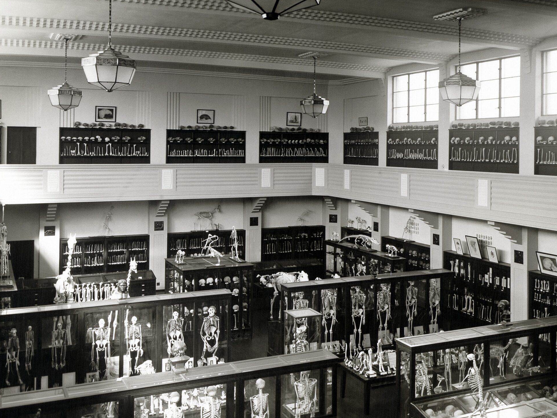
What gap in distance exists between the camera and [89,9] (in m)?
10.2

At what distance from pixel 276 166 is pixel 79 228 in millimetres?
5713

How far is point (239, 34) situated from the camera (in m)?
12.3

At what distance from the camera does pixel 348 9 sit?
9.74 meters

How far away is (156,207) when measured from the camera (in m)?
17.8

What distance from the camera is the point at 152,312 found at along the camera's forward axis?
1064cm

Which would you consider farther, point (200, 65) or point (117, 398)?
point (200, 65)

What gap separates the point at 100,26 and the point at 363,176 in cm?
822

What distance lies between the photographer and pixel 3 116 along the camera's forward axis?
53.0 ft

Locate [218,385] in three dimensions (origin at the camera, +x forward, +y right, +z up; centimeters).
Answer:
(749, -71, -212)

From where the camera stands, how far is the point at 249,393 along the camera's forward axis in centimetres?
765

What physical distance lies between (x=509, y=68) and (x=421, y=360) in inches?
307

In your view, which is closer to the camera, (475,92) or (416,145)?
(475,92)

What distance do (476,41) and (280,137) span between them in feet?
27.5

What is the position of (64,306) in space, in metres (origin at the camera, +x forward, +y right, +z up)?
(10.27, -3.46, -1.58)

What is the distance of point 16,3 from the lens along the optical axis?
32.6 feet

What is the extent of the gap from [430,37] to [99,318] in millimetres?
7697

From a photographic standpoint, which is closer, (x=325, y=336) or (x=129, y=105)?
(x=325, y=336)

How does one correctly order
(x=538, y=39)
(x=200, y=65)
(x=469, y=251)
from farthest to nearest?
1. (x=200, y=65)
2. (x=469, y=251)
3. (x=538, y=39)

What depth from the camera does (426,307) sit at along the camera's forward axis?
504 inches

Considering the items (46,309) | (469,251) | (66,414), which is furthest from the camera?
(469,251)

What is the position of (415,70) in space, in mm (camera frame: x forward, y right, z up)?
(16265, 3598, 3618)

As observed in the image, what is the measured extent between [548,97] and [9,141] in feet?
42.3
